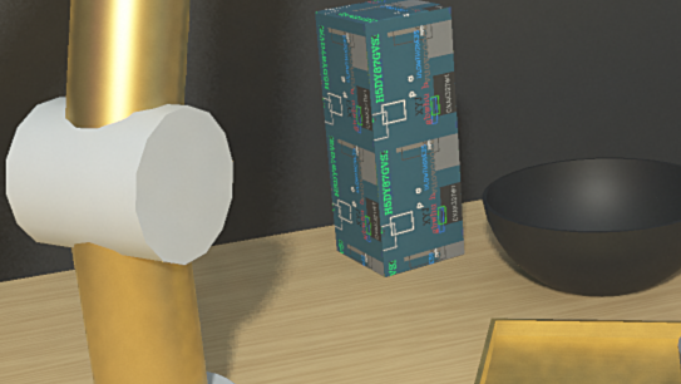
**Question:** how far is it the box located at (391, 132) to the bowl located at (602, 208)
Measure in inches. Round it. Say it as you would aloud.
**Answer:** seven inches

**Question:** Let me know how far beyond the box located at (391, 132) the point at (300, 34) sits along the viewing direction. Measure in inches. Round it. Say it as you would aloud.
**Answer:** thirteen inches

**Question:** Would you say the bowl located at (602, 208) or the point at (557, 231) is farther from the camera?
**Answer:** the bowl located at (602, 208)

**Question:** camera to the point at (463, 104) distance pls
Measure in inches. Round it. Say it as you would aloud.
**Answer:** fifty-one inches

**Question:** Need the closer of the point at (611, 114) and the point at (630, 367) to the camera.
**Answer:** the point at (630, 367)

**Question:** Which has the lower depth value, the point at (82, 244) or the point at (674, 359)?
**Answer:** the point at (82, 244)

